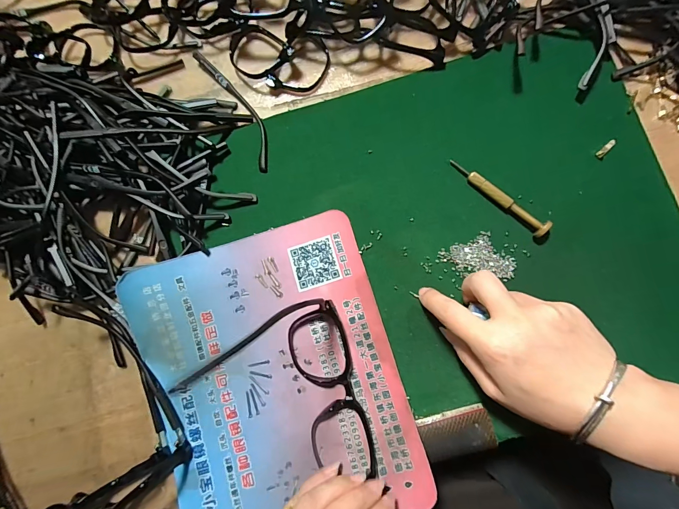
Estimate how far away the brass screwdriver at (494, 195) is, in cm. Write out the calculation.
Edge pixels: (449, 162), (550, 229)
Physical span across the line of sight ≈ 10.0 cm
Span in the image = √((550 − 449)² + (229 − 162)²) = 121 px
Focal length ≈ 320 px
Distance from the camera = focal length × physical span ÷ span in the image = 320 × 10.0 ÷ 121 = 26.4 cm
